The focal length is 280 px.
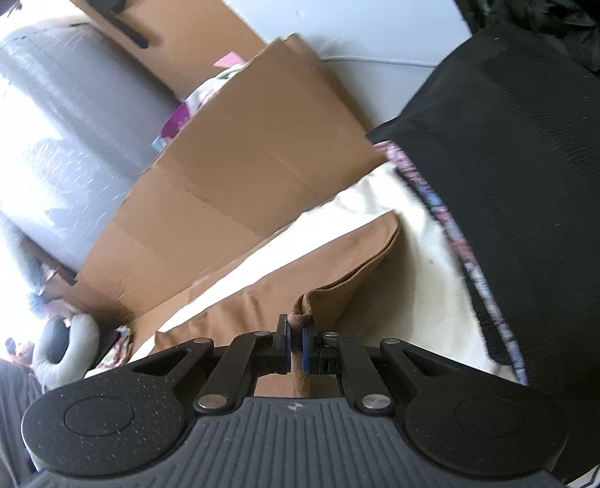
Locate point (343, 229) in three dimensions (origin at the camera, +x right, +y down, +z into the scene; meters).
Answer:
(0.050, -0.025, 0.306)

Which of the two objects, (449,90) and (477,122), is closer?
(477,122)

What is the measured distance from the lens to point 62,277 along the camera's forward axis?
58.0 centimetres

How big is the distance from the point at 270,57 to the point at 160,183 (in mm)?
259

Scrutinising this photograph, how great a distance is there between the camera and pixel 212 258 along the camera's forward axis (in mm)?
508

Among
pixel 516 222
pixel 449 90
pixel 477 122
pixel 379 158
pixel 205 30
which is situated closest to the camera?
pixel 516 222

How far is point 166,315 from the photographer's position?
0.589 metres

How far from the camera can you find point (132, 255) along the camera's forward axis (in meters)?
0.522

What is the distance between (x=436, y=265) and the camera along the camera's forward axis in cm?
21.2

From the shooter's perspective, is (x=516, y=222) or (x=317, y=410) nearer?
(x=317, y=410)

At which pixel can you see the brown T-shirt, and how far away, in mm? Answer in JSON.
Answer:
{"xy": [262, 300], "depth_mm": 345}

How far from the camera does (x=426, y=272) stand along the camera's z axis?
0.711 ft

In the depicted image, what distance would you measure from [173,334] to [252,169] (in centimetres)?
29.6

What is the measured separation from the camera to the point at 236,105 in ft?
0.887

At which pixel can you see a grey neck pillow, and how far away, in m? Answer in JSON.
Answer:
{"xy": [71, 345], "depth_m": 0.541}

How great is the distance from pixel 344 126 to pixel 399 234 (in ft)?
0.482

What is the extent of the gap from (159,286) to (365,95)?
1.880 ft

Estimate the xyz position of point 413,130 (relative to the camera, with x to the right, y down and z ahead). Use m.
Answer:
(0.068, -0.072, 0.144)

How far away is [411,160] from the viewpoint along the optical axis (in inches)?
5.29
